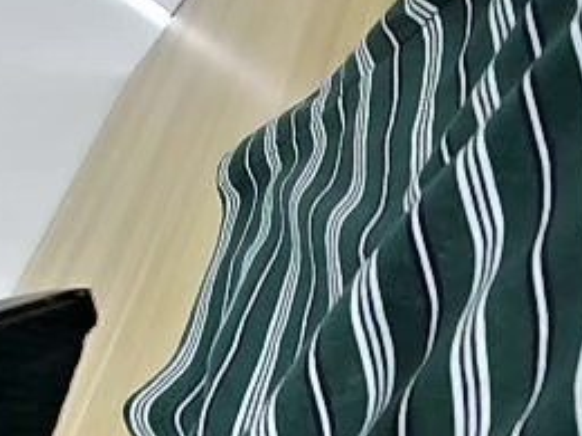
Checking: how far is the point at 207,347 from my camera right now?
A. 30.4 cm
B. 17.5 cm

A. 30.4 cm

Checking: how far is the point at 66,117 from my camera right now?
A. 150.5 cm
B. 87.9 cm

B. 87.9 cm

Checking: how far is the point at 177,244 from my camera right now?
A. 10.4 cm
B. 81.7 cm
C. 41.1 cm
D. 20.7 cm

C. 41.1 cm

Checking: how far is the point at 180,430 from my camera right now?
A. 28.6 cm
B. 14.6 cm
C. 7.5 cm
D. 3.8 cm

A. 28.6 cm

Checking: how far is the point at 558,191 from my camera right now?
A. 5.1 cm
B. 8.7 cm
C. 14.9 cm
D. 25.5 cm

C. 14.9 cm

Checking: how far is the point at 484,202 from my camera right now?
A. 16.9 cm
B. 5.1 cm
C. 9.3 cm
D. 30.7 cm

A. 16.9 cm

